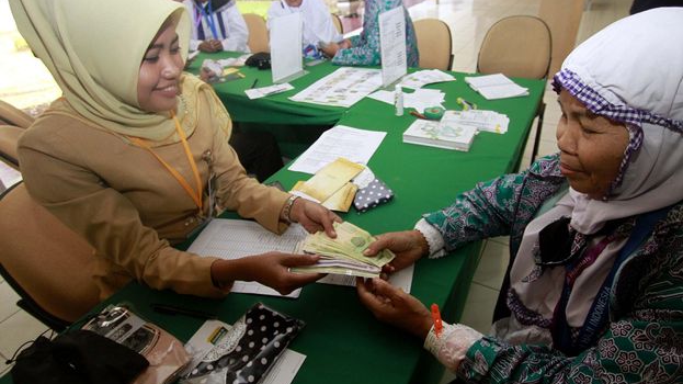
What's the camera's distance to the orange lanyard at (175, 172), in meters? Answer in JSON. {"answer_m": 0.98}
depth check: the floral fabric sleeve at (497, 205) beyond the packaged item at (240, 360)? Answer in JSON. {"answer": true}
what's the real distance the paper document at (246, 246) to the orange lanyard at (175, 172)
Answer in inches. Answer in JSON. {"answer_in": 9}
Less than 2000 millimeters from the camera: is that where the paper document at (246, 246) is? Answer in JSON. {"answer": true}
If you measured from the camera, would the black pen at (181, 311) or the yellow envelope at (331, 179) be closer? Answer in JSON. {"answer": "black pen"}
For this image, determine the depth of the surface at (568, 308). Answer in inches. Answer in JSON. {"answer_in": 31}
